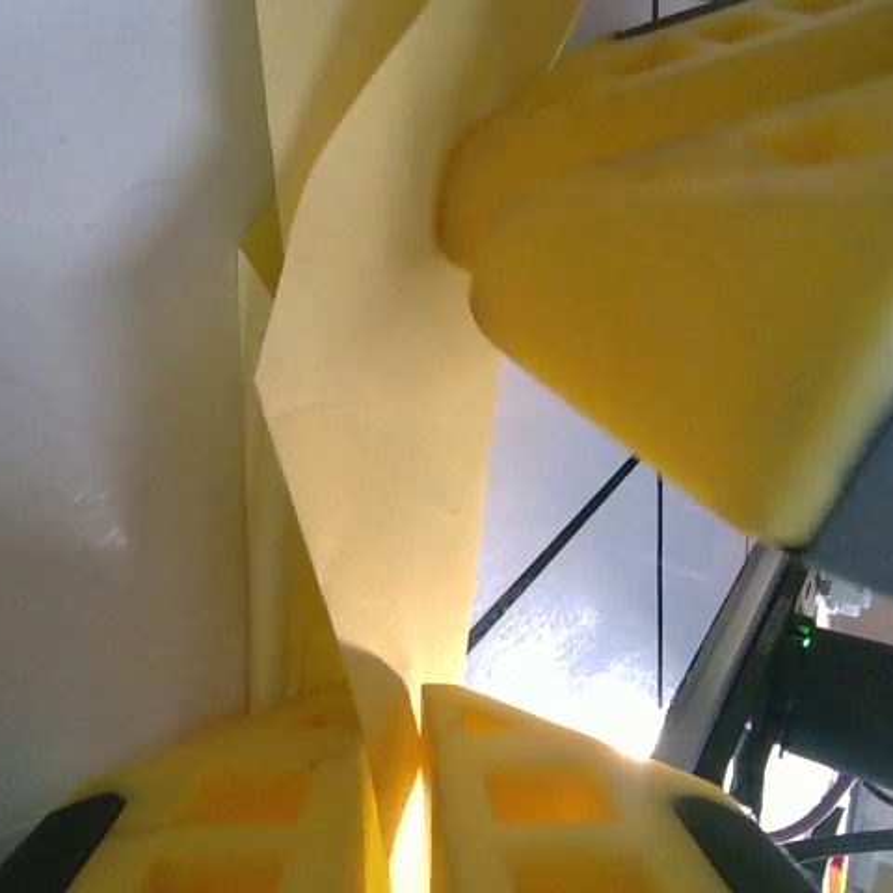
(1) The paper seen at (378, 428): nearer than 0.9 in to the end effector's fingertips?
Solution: nope
